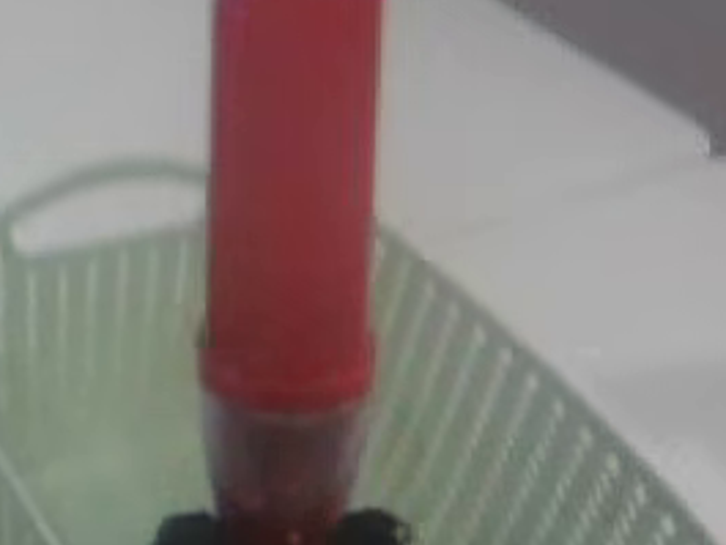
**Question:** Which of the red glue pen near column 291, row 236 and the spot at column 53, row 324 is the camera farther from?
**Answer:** the spot at column 53, row 324

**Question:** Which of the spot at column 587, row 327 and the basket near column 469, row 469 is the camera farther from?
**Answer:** the spot at column 587, row 327

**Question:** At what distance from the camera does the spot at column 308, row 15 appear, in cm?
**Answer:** roughly 8.9 cm

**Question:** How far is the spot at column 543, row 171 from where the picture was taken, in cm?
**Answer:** roughly 69.7 cm

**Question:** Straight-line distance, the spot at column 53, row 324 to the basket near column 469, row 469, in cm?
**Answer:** roughly 13.5 cm

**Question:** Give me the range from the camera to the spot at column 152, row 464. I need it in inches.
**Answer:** roughly 17.4 in

